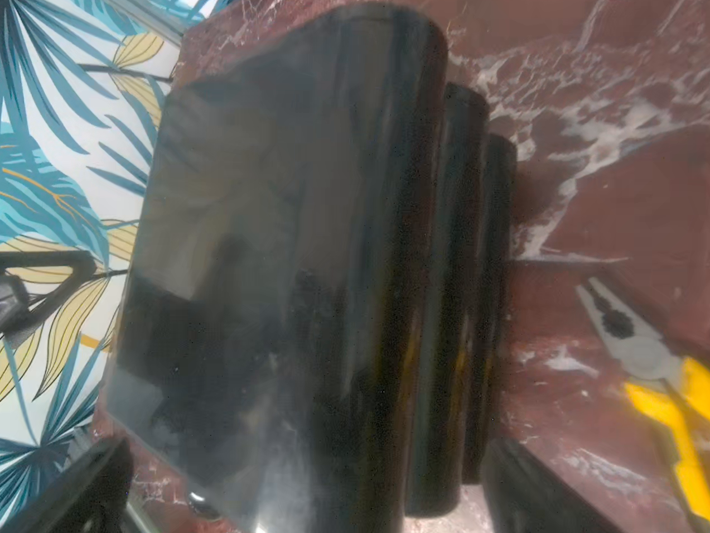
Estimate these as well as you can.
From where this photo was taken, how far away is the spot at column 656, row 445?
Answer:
About 22.9 centimeters
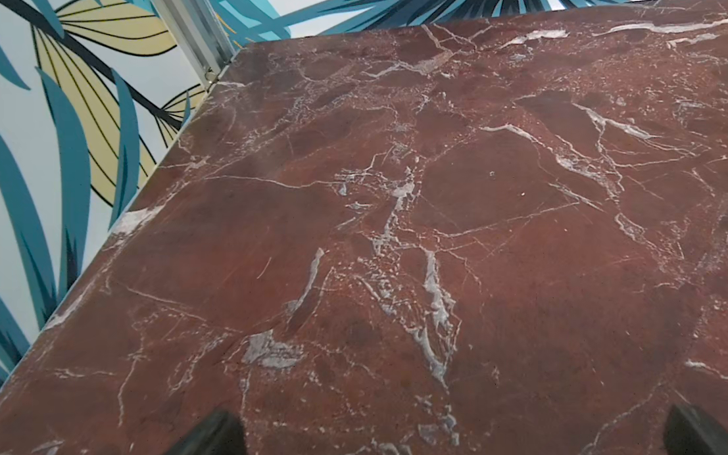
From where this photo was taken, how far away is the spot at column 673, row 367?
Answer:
About 16.9 centimeters
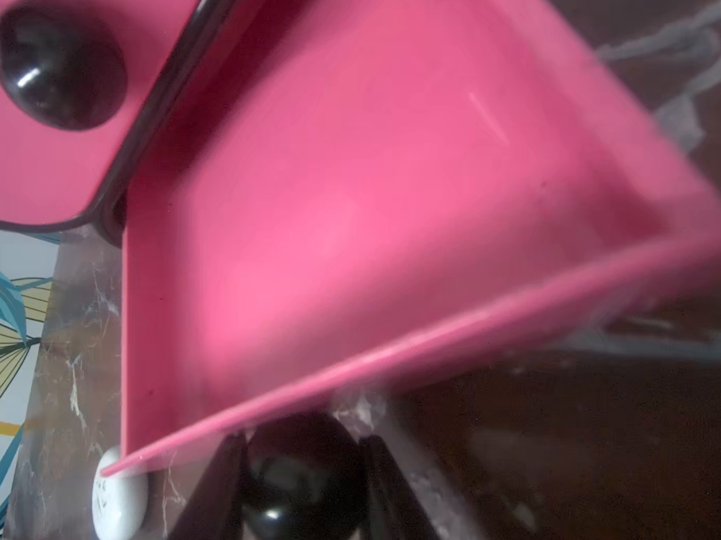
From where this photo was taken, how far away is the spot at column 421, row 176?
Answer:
About 10.0 centimeters
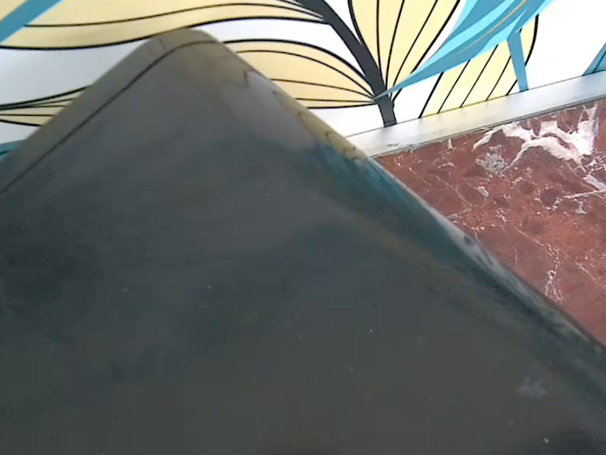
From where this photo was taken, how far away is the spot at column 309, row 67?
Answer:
About 33.5 centimeters
